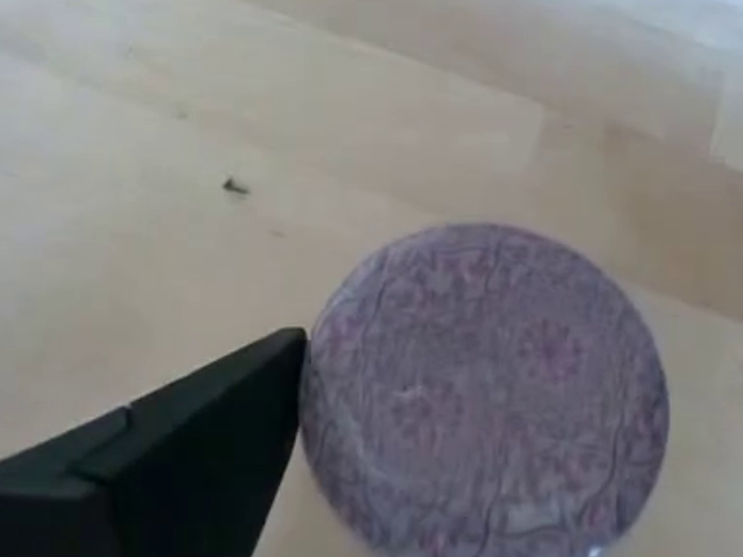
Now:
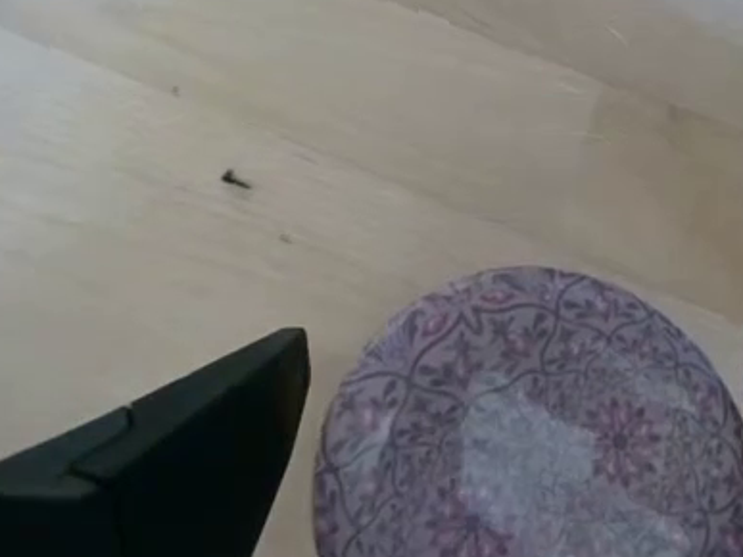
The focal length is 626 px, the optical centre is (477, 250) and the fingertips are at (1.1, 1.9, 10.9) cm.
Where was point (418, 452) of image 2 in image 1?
[384, 357]
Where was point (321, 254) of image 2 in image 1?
[308, 245]
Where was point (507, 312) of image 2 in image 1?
[457, 253]
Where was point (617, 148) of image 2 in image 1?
[563, 158]
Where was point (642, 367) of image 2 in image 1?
[567, 296]
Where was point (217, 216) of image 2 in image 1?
[218, 215]
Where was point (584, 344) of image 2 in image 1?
[520, 278]
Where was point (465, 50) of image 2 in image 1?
[430, 83]
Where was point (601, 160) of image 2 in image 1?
[550, 167]
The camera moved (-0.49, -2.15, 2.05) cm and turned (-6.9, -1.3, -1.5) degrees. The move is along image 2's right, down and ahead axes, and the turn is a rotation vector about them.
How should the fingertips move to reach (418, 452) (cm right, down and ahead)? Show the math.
Same point in image 1: (384, 357)
Lens distortion: small
With the camera's turn undone = (384, 357) rotated by (6.9, 1.3, 1.5) degrees = (398, 278)
Shift in y = 278 - 452 = -174 px
Pixels from centre = 278 - 250 = 28 px
Depth = (focal length · move down - pixels from centre · move ahead) / shift = (626 · (-2.15) - 28 · 2.05) / (-174) = (-1345.9 - 57.4) / (-174) = -1403.3 / (-174) = 8.1 cm
Right of the camera = (x - centre x) · depth / focal length = (418 - 477) · 8.1 / 626 = -0.8 cm
Down from the camera = (y - centre y) · depth / focal length = (452 - 250) · 8.1 / 626 = 2.6 cm
Offset = (right, down, depth) - fingertips = (-0.8, 2.6, 8.1) - (1.1, 1.9, 10.9) = (-1.9, 0.7, -2.8) cm
If I closed now, would that point be between the fingertips? maybe
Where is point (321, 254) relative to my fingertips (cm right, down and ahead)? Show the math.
Same point in image 1: (308, 245)
Lens distortion: small
With the camera's turn undone = (308, 245) rotated by (6.9, 1.3, 1.5) degrees = (323, 165)
Shift in y = 165 - 254 = -89 px
Pixels from centre = 165 - 250 = -85 px
Depth = (focal length · move down - pixels from centre · move ahead) / shift = (626 · (-2.15) - (-85) · 2.05) / (-89) = (-1345.9 - (-174.25)) / (-89) = -1171.65 / (-89) = 13.2 cm
Right of the camera = (x - centre x) · depth / focal length = (321 - 477) · 13.2 / 626 = -3.3 cm
Down from the camera = (y - centre y) · depth / focal length = (254 - 250) · 13.2 / 626 = 0.1 cm
Offset = (right, down, depth) - fingertips = (-3.3, 0.1, 13.2) - (1.1, 1.9, 10.9) = (-4.4, -1.8, 2.3) cm
If I closed now, would that point be between the fingertips? no
